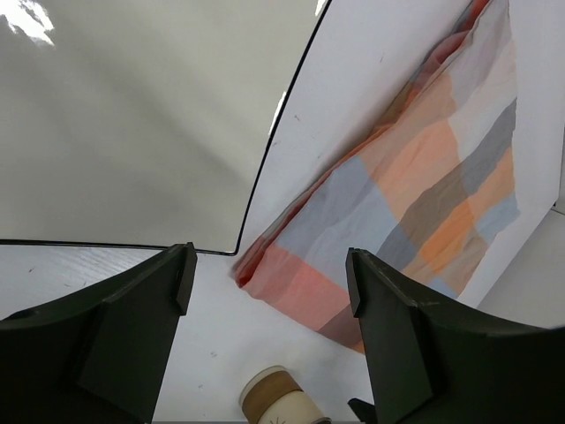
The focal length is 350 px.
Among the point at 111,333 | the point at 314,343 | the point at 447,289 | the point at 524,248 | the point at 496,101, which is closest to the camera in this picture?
the point at 111,333

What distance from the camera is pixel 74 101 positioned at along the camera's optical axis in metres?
0.177

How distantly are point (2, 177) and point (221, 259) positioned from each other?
0.156 metres

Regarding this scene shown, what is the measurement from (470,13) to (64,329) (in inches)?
15.85

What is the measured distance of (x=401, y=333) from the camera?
0.089 meters

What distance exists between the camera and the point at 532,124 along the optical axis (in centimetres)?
54.4

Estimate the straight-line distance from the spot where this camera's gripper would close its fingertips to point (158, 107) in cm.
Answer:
11.7

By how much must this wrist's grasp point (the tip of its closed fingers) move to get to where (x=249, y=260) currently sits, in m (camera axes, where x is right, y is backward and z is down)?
(-0.022, -0.149, 0.022)

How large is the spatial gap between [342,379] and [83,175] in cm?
49.8

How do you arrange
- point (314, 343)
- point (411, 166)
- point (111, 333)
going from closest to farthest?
point (111, 333), point (411, 166), point (314, 343)

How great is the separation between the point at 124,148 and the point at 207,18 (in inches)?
3.51

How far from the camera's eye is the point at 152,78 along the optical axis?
193 millimetres

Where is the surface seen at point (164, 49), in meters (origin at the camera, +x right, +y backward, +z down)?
(-0.065, -0.190, -0.092)

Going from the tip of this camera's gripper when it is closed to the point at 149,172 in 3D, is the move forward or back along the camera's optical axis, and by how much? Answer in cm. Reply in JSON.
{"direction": "forward", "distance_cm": 6.8}

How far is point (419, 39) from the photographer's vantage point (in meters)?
0.309

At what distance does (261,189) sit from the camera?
10.92 inches

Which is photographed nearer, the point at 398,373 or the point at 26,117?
the point at 398,373

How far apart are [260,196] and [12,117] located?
0.164m

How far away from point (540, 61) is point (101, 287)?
59.2 centimetres

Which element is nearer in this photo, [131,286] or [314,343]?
[131,286]

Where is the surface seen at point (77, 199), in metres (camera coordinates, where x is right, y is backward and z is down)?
(-0.118, -0.199, -0.009)

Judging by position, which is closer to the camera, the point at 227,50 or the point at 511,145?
the point at 227,50

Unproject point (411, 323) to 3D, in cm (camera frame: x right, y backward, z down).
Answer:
(3.0, -8.1, 2.6)

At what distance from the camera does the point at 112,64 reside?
0.588ft

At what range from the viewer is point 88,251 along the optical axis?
0.217m

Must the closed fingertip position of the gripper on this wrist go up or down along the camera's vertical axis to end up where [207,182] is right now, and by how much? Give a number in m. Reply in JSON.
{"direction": "up", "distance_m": 0.040}

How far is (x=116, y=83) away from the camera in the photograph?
0.184 m
